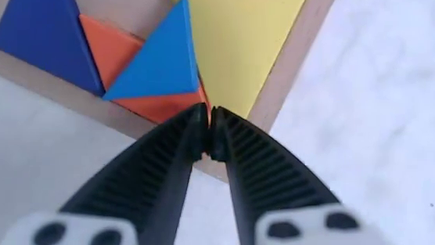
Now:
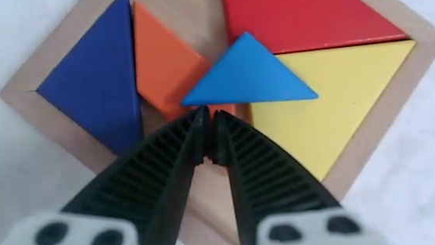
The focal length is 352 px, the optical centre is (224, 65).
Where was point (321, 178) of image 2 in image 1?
[267, 70]
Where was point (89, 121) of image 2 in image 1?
[44, 62]
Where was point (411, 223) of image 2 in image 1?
[366, 95]
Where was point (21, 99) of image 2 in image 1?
out of view
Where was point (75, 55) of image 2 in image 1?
[15, 5]
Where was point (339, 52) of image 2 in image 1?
out of view
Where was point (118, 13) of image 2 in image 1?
out of view
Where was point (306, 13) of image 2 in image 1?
out of view
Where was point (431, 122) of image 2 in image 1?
out of view
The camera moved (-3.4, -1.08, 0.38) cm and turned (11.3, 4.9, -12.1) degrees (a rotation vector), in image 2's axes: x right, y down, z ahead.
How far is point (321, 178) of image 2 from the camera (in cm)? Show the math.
Match in image 1: (267, 70)
Lens distortion: small
Without the rotation = (267, 70) rotated by (-11.3, -4.9, 12.1) degrees = (228, 146)
Parallax in x = 228 - 321 = -93 px
Pixels from centre = 228 - 224 = 4 px
Depth = (focal length * move right - pixels from centre * move ahead) / parallax = (352 * (-3.4) - 4 * 0.38) / (-93) = (-1196.8 - 1.52) / (-93) = -1198.32 / (-93) = 12.9 cm
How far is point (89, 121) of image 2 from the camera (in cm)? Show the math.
Match in image 1: (44, 62)
Lens distortion: small
Without the rotation = (44, 62) rotated by (-11.3, -4.9, 12.1) degrees = (0, 90)
Parallax in x = 0 - 89 = -89 px
Pixels from centre = 0 - 224 = -224 px
Depth = (focal length * move right - pixels from centre * move ahead) / parallax = (352 * (-3.4) - (-224) * 0.38) / (-89) = (-1196.8 - (-85.12)) / (-89) = -1111.68 / (-89) = 12.5 cm
